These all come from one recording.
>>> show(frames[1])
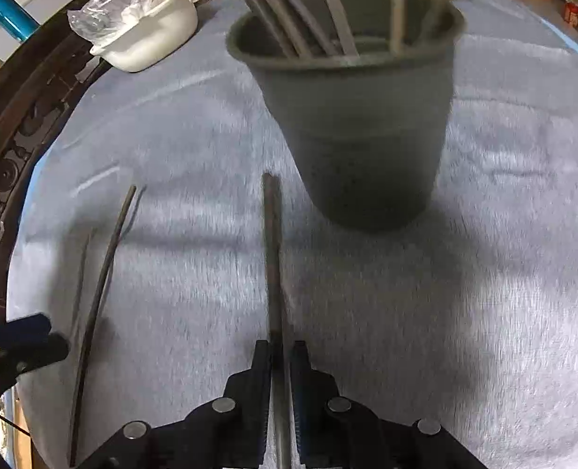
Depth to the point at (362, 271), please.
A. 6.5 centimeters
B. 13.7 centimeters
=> B
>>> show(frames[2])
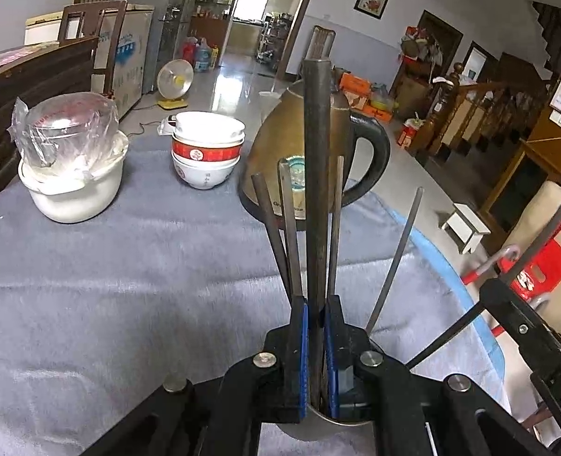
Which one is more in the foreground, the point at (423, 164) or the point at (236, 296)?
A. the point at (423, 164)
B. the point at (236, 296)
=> B
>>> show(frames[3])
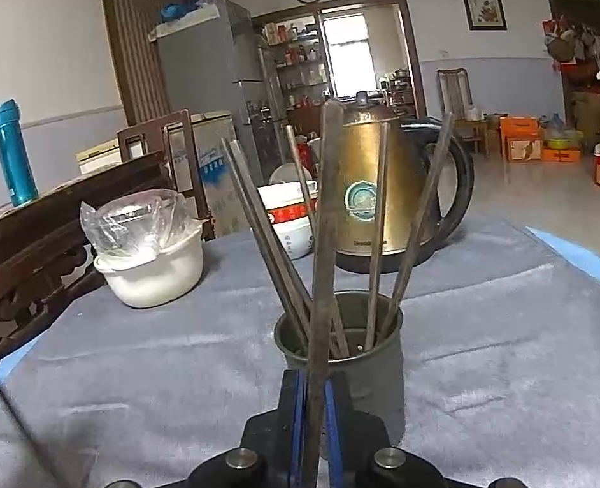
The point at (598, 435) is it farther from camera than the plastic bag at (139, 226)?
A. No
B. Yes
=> A
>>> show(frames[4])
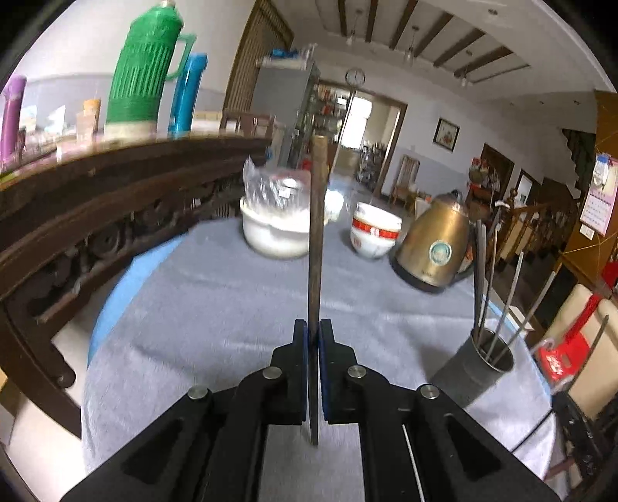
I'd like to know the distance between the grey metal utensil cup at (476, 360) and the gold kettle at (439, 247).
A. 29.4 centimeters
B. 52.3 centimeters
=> A
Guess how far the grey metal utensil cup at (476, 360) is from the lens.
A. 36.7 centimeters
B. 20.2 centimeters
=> B
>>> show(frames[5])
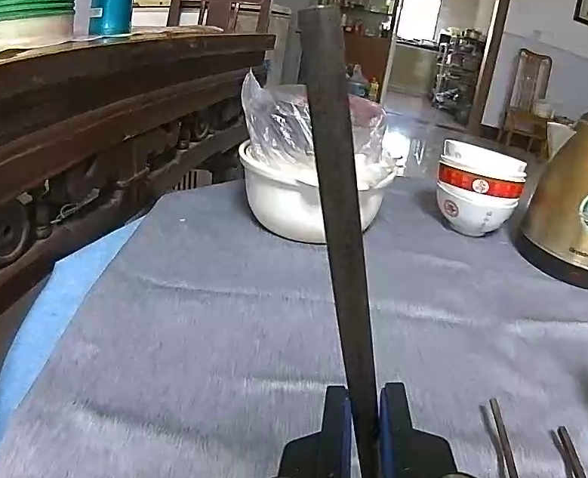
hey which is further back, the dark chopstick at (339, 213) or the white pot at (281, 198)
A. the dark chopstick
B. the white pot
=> B
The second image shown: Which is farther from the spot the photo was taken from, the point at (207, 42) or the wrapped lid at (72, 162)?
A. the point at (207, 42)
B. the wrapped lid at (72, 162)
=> A
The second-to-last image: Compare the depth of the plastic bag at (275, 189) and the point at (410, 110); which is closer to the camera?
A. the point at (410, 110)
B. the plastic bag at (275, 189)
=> B
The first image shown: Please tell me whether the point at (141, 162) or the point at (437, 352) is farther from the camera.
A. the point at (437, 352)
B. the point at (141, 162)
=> B
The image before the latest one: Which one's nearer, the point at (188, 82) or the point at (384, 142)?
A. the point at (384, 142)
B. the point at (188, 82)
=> B
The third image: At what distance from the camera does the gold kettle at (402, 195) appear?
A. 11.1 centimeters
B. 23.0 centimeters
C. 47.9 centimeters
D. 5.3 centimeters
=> C
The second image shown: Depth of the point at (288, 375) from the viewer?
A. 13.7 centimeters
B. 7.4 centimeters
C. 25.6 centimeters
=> B
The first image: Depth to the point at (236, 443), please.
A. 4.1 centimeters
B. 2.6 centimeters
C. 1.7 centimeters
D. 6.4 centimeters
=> D
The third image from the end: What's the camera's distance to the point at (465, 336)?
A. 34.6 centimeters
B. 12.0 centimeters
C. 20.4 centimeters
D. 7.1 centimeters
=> A
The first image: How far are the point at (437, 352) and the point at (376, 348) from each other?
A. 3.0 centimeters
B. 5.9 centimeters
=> A
